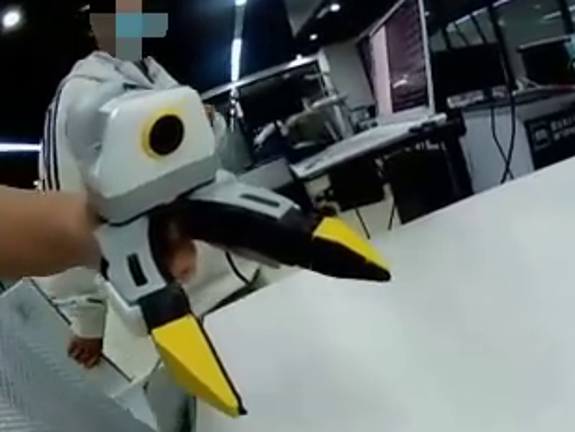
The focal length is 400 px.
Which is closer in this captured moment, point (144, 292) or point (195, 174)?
point (144, 292)

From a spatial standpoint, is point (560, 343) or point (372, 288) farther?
point (372, 288)

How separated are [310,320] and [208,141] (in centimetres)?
20.1

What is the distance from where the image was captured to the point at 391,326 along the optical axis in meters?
0.292

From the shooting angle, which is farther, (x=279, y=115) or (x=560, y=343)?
(x=279, y=115)

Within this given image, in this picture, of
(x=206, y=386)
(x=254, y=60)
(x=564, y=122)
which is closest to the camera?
(x=206, y=386)

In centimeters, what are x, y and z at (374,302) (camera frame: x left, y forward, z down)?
(-7.8, 34.4, 7.7)

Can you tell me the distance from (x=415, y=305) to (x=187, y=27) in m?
4.290

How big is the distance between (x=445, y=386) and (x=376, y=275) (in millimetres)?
80

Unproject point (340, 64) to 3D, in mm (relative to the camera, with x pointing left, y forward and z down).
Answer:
(-590, 4801, -1955)

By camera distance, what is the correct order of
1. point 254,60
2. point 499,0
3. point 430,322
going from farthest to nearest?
1. point 254,60
2. point 499,0
3. point 430,322

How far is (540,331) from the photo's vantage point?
8.06 inches

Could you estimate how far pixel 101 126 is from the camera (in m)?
0.196

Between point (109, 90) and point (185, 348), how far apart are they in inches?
6.12

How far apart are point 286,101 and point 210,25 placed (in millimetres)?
1283

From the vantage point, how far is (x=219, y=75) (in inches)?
188.52

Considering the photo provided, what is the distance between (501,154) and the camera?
1.808m

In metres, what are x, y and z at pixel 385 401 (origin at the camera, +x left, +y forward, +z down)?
(-0.056, 0.212, 0.110)

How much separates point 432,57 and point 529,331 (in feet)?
1.698

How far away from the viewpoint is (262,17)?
13.465ft

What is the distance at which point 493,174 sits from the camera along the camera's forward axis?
1.890 meters

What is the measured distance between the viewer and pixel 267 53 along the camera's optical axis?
15.497 feet

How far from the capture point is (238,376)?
31.3 cm
